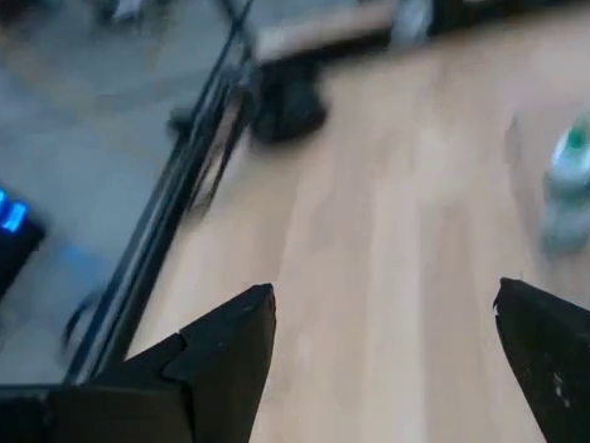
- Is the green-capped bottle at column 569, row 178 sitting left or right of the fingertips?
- Right.
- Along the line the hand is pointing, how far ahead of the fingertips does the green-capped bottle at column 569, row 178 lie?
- Approx. 16.8 centimetres.
